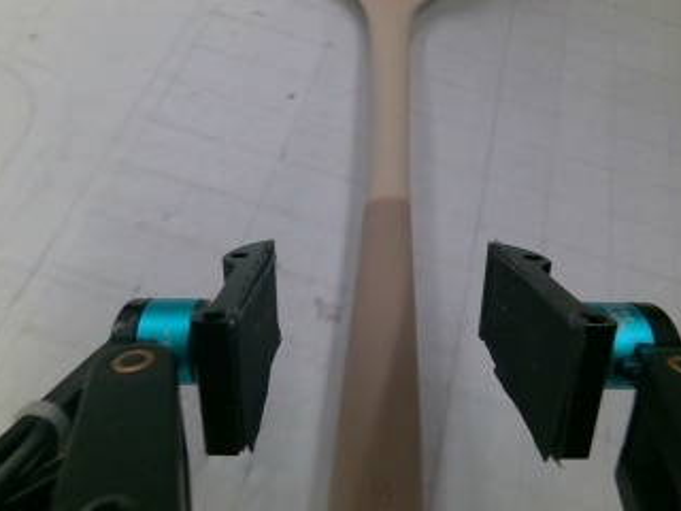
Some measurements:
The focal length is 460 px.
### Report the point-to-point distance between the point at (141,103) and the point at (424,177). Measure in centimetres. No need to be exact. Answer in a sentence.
That's roughly 10 cm.

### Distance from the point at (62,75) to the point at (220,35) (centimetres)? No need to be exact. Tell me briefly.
Somewhere around 6 cm.

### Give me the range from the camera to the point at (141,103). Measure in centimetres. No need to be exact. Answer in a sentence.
Its depth is about 16 cm.

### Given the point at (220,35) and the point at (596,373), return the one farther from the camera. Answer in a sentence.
The point at (220,35) is deeper.

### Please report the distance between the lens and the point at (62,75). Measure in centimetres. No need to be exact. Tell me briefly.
Approximately 16 cm.

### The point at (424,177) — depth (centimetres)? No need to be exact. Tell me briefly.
About 16 cm.

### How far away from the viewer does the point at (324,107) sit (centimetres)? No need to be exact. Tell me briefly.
Roughly 17 cm.

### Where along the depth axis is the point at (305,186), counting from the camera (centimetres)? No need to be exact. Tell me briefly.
Roughly 16 cm.

